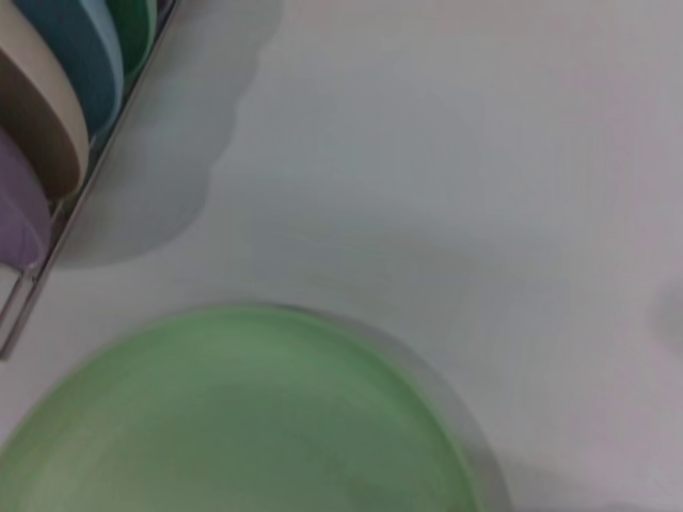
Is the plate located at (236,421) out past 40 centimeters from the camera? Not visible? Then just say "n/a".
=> no
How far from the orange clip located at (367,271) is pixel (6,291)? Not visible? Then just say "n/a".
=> n/a
